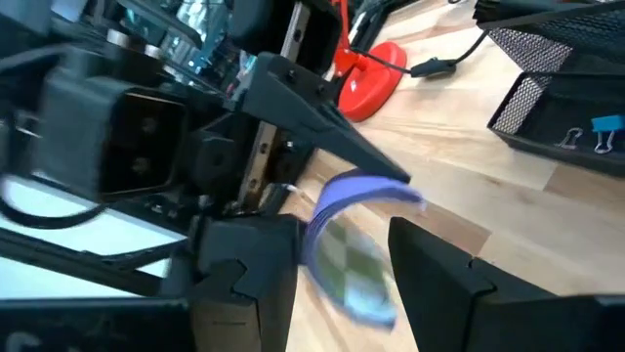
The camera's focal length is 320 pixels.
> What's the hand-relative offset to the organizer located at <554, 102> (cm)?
right by 18.3; up by 2.3; forward by 16.8
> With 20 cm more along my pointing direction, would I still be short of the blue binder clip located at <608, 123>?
nope
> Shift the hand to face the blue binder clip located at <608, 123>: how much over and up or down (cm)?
right by 19.0; up by 1.4
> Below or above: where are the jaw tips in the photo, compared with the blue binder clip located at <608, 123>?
below
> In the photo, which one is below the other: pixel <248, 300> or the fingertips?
pixel <248, 300>
